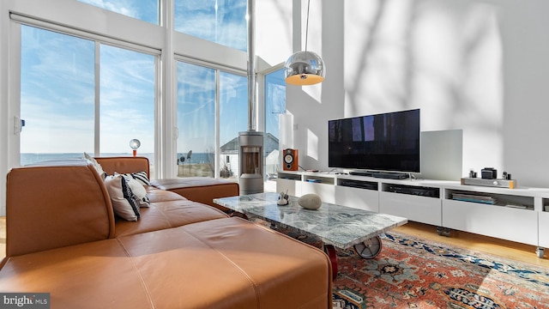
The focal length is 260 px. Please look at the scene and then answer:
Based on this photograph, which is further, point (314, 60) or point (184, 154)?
point (184, 154)

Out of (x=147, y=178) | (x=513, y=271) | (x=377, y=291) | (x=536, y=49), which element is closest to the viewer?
(x=377, y=291)

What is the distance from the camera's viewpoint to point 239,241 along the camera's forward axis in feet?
3.88

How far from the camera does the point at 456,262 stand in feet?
6.17

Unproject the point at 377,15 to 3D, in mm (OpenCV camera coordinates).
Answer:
(1409, -1888, 3506)

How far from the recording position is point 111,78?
13.4 ft

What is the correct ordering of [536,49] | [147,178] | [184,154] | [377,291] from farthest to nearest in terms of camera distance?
[184,154] > [147,178] > [536,49] > [377,291]

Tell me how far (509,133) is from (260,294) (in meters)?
2.85

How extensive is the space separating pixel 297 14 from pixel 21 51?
4192mm

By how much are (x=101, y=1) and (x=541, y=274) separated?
5873 millimetres

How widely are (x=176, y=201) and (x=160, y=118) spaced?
9.20ft

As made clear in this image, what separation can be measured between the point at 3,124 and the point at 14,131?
0.40 ft

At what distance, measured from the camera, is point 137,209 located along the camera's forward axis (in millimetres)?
1604

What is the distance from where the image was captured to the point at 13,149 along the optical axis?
10.8ft

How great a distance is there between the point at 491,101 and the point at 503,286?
1.82 metres

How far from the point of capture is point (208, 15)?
5184 mm

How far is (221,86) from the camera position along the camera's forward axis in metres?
5.33

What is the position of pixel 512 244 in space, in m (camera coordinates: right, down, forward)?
(2.11, 0.79, 2.28)

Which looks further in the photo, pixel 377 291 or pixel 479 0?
pixel 479 0

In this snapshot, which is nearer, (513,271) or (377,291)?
(377,291)

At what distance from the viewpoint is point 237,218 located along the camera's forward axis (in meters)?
1.63

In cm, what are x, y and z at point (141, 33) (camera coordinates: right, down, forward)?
(-220, -201, 427)

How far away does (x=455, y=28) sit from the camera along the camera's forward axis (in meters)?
2.78
